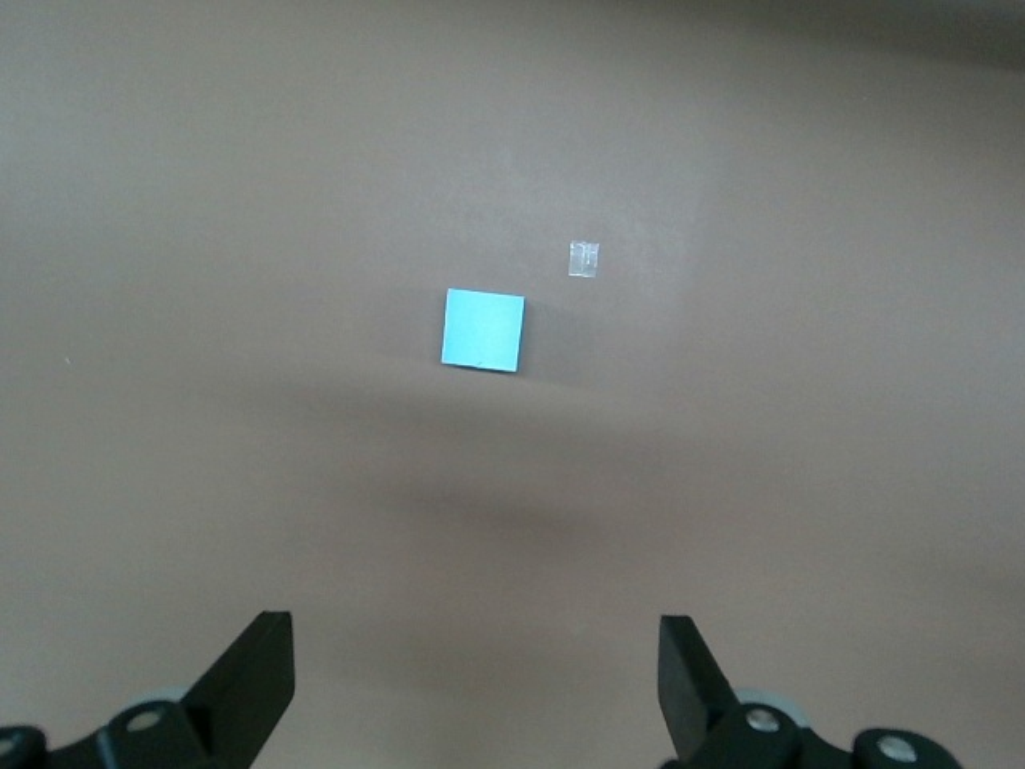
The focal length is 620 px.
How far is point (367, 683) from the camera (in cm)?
61.5
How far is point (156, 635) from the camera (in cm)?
60.9
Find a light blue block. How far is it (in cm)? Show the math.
Position in the image: (484, 329)
Endpoints: (478, 369), (487, 292)
Apparent size = sqrt((487 - 478)^2 + (369 - 292)^2) = 78 px
Actual size ≈ 6.6 cm
Depth = focal length * actual size / apparent size = 620 * 6.6 / 78 = 52.5 cm
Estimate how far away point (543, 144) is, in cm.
53.5
